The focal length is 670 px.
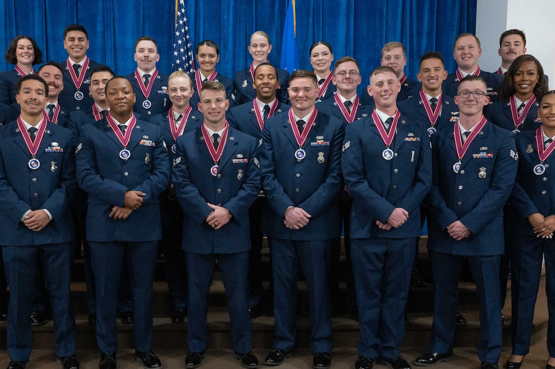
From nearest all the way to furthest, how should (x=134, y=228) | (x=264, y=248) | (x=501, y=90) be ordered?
(x=134, y=228)
(x=501, y=90)
(x=264, y=248)

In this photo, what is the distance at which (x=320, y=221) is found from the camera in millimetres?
3813

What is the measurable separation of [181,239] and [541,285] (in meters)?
3.06

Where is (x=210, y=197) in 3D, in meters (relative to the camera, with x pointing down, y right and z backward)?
(0.08, -0.38, -3.78)

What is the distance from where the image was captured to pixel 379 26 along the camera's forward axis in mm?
6125

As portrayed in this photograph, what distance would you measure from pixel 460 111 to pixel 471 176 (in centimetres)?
36

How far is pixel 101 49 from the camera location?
5907 millimetres

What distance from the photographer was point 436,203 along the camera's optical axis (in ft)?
12.7

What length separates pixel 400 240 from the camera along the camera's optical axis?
12.5 feet

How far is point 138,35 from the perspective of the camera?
594 cm

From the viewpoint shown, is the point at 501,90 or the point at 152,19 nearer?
the point at 501,90

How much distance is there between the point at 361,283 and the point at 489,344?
2.54 feet

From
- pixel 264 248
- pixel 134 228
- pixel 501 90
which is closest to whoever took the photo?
pixel 134 228

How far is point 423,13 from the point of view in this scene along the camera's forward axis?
6.15m

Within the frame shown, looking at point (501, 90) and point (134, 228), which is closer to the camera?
point (134, 228)

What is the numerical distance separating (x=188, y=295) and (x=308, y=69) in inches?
108

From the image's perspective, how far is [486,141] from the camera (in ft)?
12.4

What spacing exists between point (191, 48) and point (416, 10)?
2.04 metres

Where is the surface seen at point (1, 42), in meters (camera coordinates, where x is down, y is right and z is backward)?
(-1.24, -2.41, -5.80)

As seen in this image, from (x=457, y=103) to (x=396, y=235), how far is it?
0.83 m

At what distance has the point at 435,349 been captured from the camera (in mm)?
3949

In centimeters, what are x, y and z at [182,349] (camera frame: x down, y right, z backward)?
(105, -61, -416)

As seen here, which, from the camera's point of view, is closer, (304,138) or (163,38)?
(304,138)
